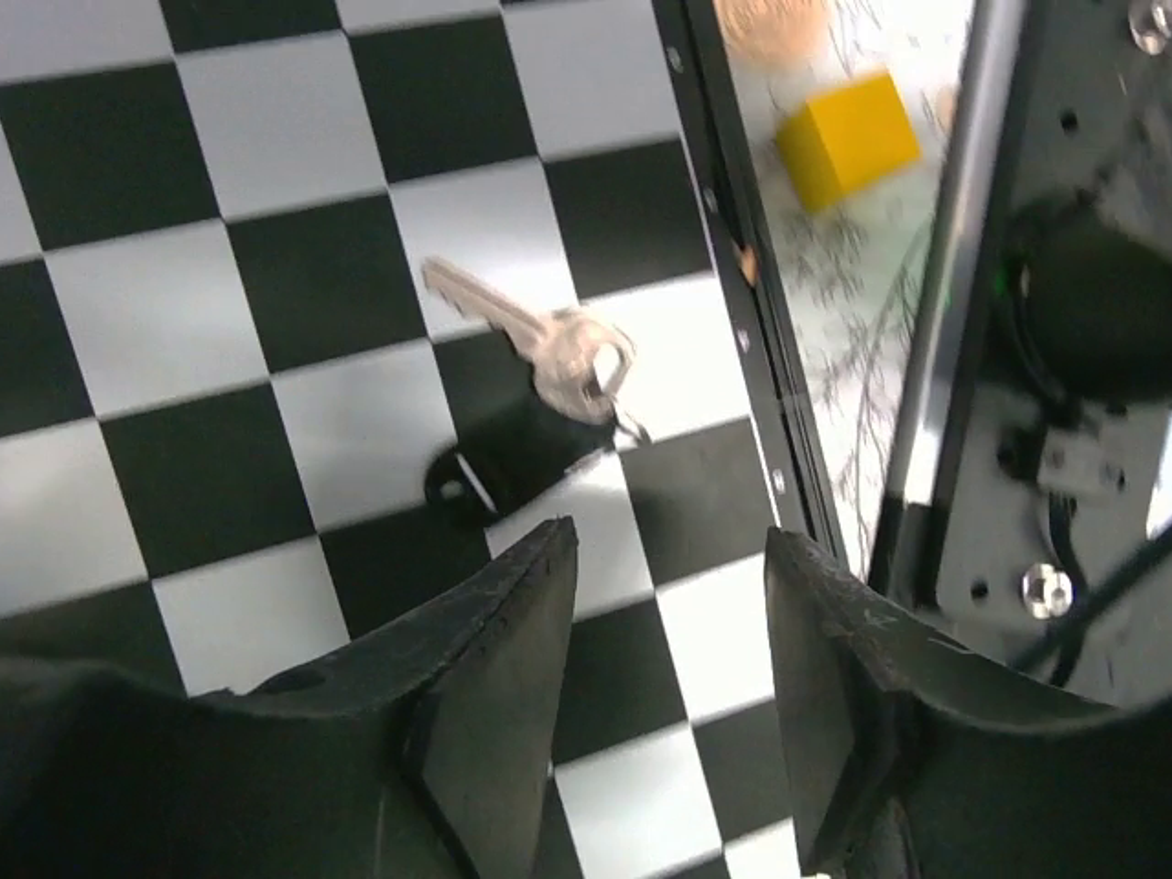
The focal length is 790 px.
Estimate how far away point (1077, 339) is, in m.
0.207
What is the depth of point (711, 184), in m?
0.195
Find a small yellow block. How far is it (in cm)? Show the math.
Location: (848, 141)
Endpoints: (787, 166), (905, 114)
Size in pixels = sqrt((905 - 787)^2 + (166 - 114)^2) = 129 px
Physical size ≈ 3.2 cm
Depth = focal length * physical size / size in pixels = 790 * 3.2 / 129 = 19.6 cm
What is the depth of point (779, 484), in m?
0.202
